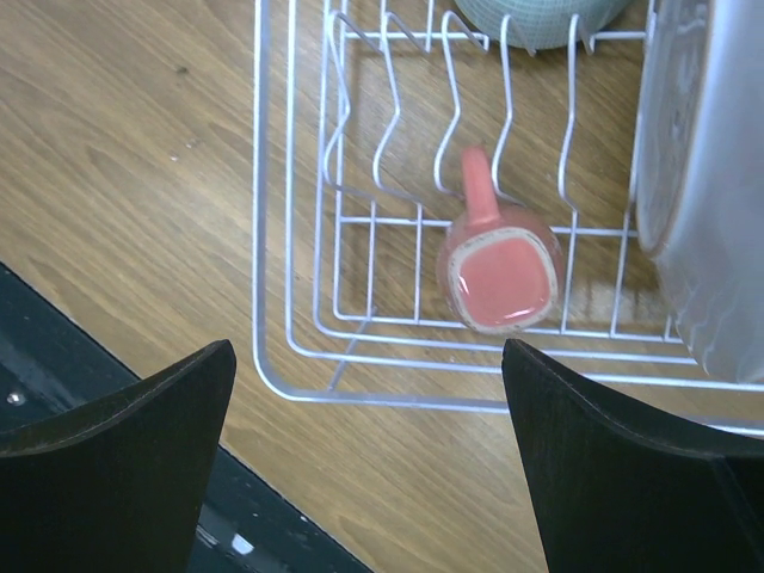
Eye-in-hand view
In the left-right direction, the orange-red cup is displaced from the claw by 5.4 centimetres to the right.
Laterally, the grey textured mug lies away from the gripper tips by 8.8 centimetres to the right.
